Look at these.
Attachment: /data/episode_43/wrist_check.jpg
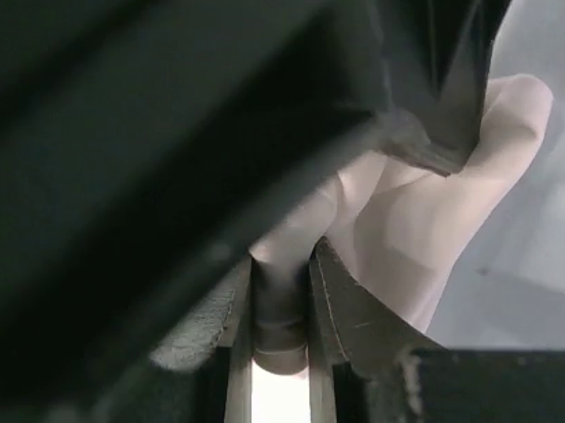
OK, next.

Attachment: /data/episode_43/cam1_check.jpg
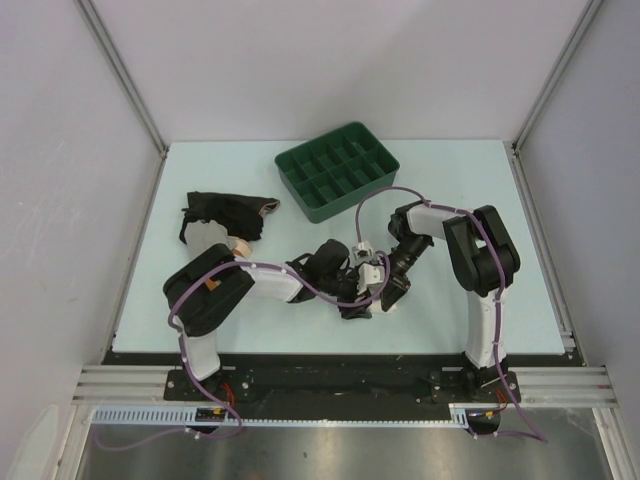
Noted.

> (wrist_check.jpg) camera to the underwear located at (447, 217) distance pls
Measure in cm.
approximately 12.7 cm
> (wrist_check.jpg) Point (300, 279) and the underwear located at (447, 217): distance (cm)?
approximately 3.8 cm
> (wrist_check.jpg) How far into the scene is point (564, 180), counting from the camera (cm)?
approximately 11.4 cm
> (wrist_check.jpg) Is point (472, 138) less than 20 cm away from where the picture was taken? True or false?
true
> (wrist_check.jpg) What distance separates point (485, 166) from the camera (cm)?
approximately 11.9 cm
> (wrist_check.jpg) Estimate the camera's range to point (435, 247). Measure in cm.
approximately 13.0 cm
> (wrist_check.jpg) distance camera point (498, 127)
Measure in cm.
approximately 11.6 cm
